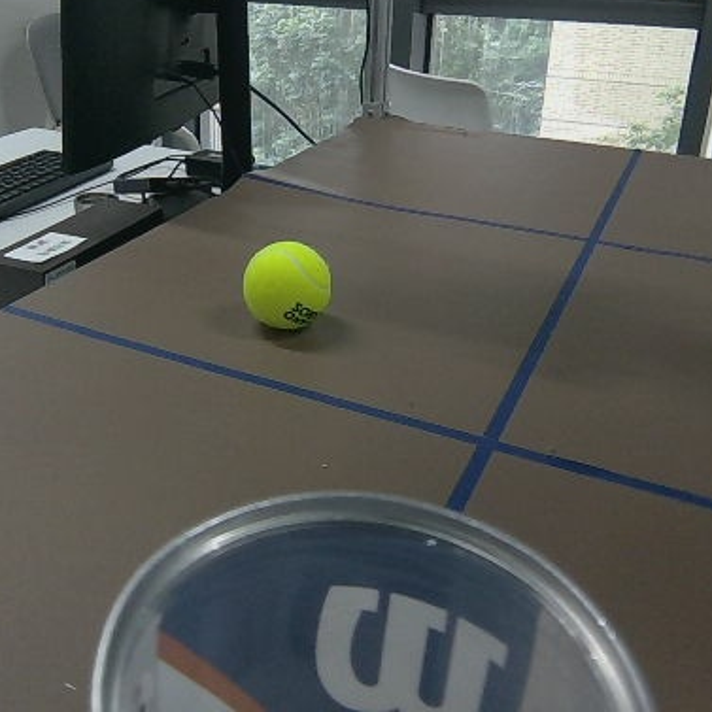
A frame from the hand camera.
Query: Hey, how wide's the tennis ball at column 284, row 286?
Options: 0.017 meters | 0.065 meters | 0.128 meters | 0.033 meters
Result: 0.065 meters
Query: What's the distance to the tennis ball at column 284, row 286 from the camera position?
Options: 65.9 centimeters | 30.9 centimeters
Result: 65.9 centimeters
